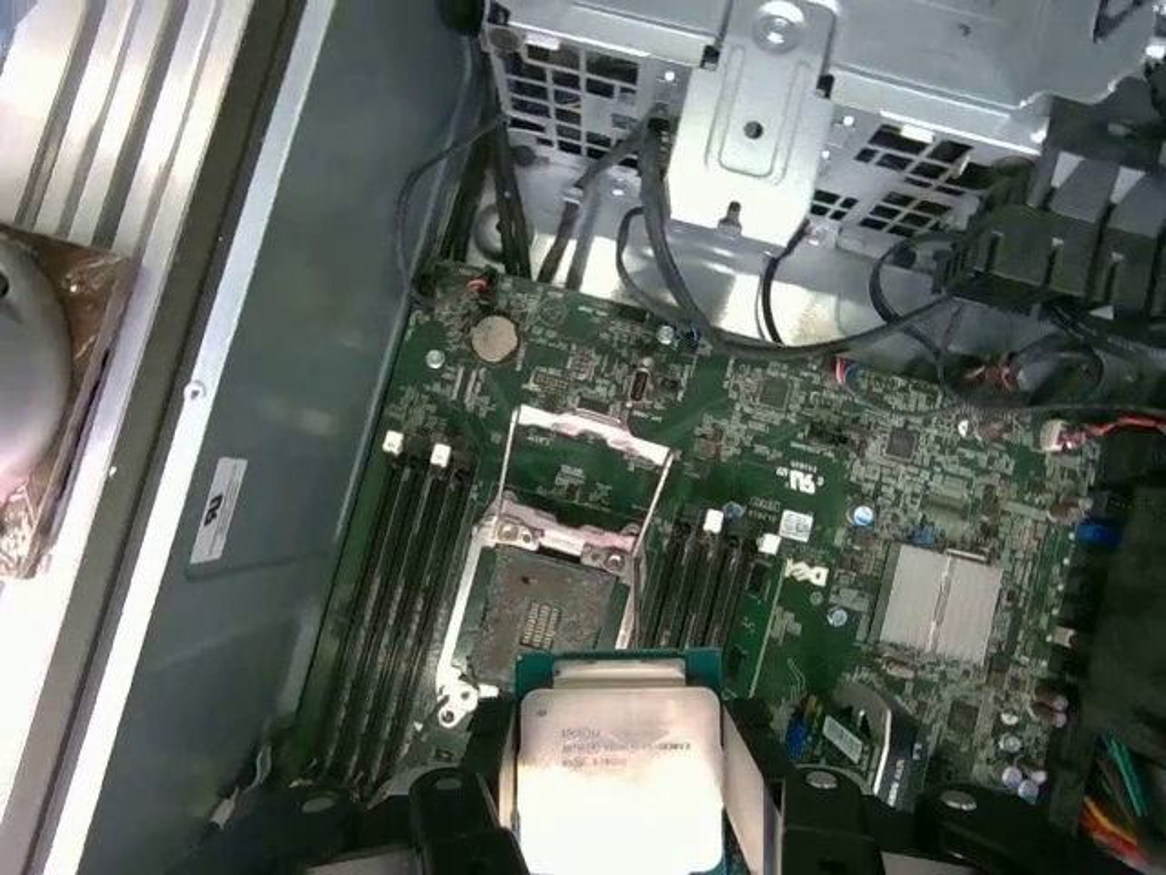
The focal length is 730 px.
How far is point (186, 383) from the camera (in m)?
0.166
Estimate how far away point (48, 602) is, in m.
0.337
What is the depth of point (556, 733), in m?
0.152
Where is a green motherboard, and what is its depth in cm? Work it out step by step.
Position in the image: (835, 542)
Endpoints: (354, 514), (1035, 690)
Size in pixels = √((1035 - 354)² + (690 - 514)²) = 703 px
Physical size ≈ 29.8 cm
Distance = focal length · physical size / size in pixels = 730 · 29.8 / 703 = 30.9 cm
